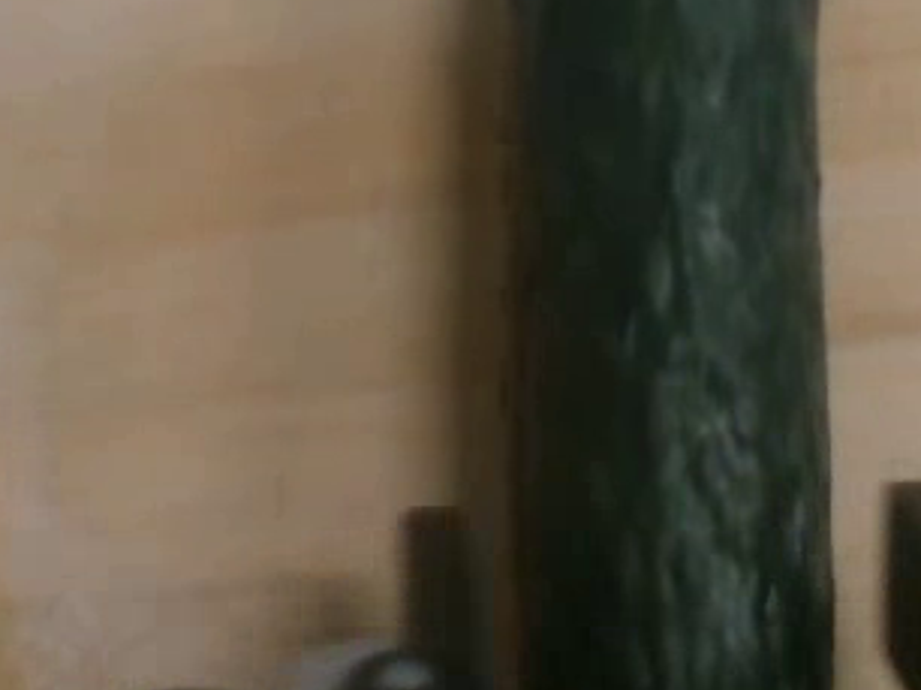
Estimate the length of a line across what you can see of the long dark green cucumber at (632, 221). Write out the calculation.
Actual span ~ 3.6 cm
Edge pixels: (514, 223), (821, 219)
Span in pixels = sqrt((821 - 514)**2 + (223 - 219)**2) = 307 px
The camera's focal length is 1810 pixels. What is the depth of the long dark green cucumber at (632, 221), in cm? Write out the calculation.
Depth = focal length * actual span / span in pixels = 1810 * 3.6 / 307 = 21.2 cm
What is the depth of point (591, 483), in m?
0.201
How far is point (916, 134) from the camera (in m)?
0.244
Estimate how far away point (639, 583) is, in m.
0.196
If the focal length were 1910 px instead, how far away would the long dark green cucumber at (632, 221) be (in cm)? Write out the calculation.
Depth = focal length * actual span / span in pixels = 1910 * 3.6 / 307 = 22.4 cm
